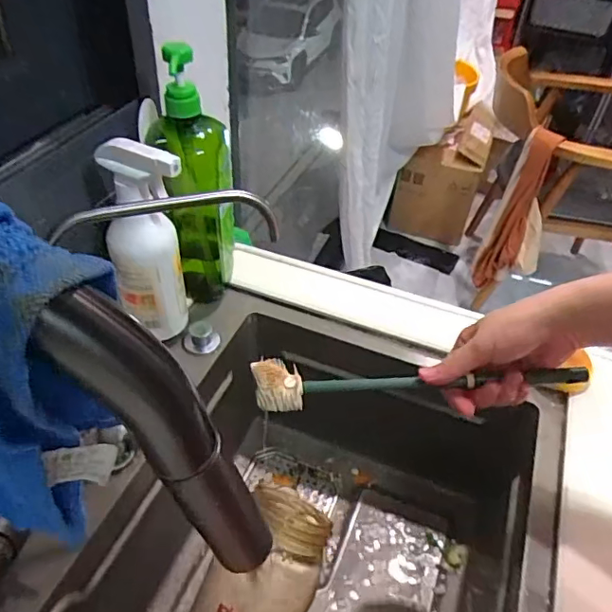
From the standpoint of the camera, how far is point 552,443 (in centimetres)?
55.4

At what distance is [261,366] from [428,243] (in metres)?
1.674

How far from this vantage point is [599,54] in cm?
232.7

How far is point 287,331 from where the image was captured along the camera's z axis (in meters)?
0.682

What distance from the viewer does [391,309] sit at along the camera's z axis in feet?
2.314

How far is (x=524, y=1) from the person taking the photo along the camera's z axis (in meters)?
2.162

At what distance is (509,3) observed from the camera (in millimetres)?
2138

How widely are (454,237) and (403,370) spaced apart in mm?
1497

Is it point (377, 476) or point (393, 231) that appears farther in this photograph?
point (393, 231)

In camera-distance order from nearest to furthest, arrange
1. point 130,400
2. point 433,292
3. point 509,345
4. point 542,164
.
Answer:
point 130,400 → point 509,345 → point 542,164 → point 433,292

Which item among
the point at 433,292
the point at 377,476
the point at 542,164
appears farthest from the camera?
the point at 433,292

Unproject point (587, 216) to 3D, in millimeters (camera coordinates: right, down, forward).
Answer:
(766, -243, 1494)

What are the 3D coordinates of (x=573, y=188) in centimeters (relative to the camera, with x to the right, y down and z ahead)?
(73.8, -32.5, 151.4)

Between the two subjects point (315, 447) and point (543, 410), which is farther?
point (315, 447)

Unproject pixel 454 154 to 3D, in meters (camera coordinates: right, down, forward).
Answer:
(0.499, -0.508, 1.849)

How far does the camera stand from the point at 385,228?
199.1cm

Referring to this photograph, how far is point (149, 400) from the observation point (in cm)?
18.3

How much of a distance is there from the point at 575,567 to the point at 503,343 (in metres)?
0.204

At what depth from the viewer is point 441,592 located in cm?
64.5

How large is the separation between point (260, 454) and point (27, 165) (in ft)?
1.536

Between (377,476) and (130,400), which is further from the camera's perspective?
(377,476)

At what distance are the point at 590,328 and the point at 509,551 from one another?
9.33 inches
